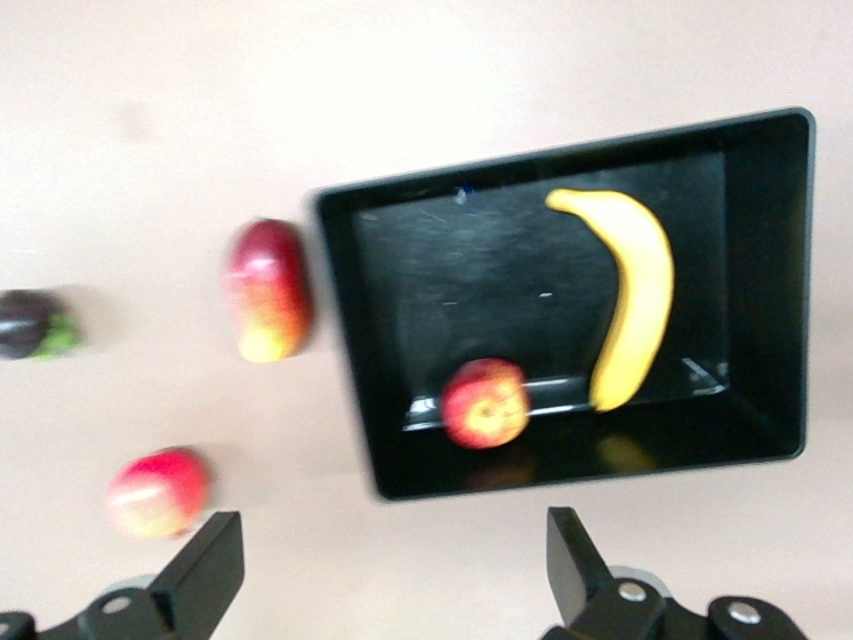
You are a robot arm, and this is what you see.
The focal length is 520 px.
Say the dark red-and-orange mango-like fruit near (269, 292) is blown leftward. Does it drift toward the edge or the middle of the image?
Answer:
the edge
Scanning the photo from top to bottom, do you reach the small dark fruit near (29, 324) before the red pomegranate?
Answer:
yes
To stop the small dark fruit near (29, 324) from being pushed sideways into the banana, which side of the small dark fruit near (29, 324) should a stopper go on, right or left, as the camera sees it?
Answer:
right
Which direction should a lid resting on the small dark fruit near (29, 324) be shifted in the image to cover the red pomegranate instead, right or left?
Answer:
right
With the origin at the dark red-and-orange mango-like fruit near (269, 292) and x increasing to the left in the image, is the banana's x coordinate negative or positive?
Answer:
negative
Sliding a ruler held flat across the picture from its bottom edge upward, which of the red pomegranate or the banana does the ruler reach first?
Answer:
the red pomegranate
